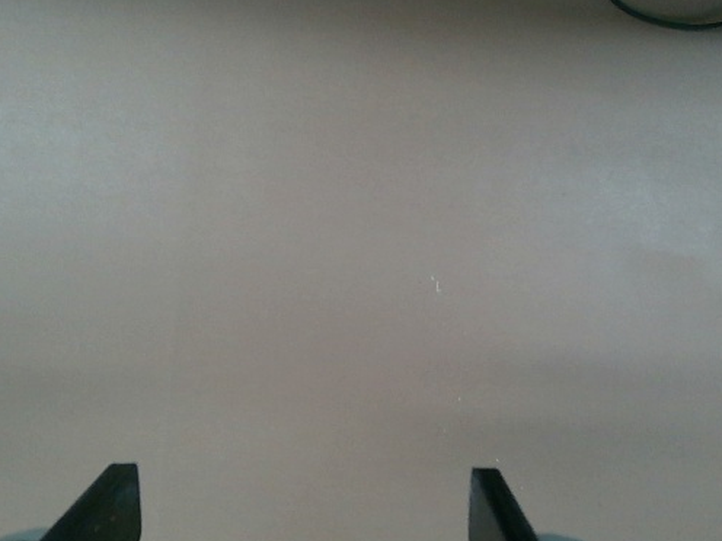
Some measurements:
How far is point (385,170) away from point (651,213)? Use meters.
0.284 meters
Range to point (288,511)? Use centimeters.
58.4 centimeters
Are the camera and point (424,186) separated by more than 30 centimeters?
yep
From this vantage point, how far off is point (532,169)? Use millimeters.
583 millimeters
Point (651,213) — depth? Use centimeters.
59.6 centimeters
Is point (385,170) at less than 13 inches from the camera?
nope
